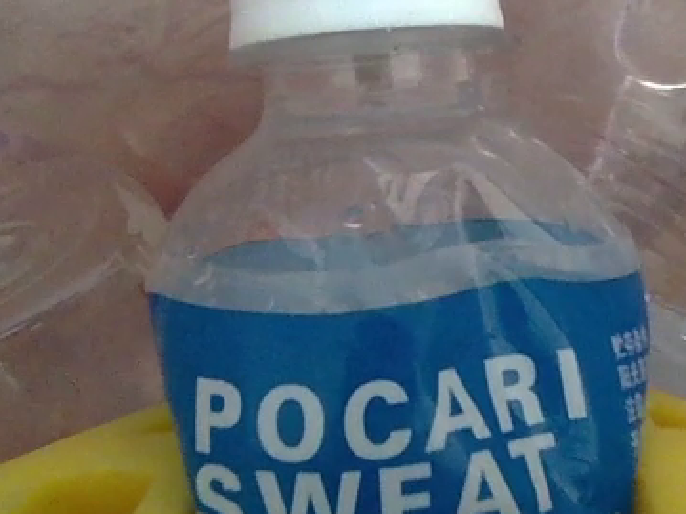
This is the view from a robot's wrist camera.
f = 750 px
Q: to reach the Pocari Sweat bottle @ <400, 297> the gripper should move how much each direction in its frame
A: Along the gripper's own axes, the Pocari Sweat bottle @ <400, 297> is offset from the fingertips by 0.1 cm left, 3.6 cm up and 2.1 cm back.
